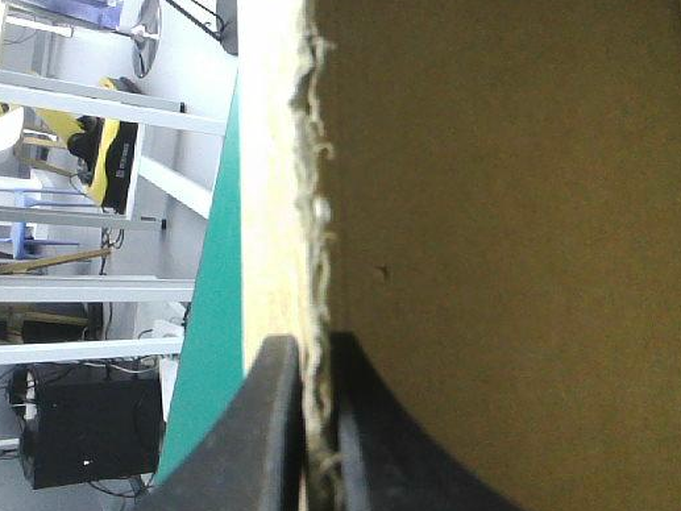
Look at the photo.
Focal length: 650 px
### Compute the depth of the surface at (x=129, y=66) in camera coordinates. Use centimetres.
352.0 centimetres.

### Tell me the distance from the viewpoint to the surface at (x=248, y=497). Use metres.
0.071 metres.

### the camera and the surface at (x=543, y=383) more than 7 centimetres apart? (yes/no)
Yes.

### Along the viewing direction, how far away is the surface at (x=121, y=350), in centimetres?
203.2 centimetres.

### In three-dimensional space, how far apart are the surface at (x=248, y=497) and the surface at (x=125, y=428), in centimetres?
227.5 centimetres.

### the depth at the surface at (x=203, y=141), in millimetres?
2607 millimetres.

